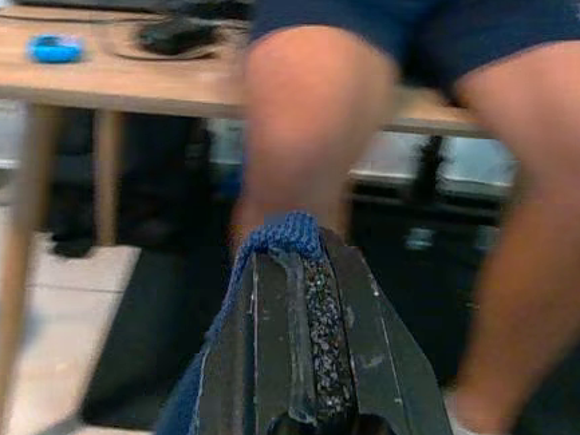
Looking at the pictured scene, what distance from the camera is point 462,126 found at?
62.8 centimetres

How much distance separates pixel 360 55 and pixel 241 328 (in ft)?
1.726

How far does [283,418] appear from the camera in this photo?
6.9cm

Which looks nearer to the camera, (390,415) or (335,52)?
(390,415)

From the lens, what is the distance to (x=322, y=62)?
20.75 inches

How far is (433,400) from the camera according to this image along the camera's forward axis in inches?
2.92

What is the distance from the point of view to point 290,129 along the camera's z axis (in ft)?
1.630

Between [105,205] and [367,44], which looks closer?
[367,44]

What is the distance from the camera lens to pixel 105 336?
115.8 cm

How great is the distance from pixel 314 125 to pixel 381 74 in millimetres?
140

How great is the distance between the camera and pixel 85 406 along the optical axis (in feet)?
3.308

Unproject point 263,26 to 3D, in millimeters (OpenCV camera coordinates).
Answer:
(-30, -212, 587)

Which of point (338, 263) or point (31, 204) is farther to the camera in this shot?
point (31, 204)

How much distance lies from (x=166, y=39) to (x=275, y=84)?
0.258m

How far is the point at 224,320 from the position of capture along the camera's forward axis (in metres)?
0.084

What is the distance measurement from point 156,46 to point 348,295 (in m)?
0.694

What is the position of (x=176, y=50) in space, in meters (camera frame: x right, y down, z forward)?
(-0.155, -0.227, 0.715)

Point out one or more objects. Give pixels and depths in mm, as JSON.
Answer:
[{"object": "blue hem", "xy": [276, 236], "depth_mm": 93}]
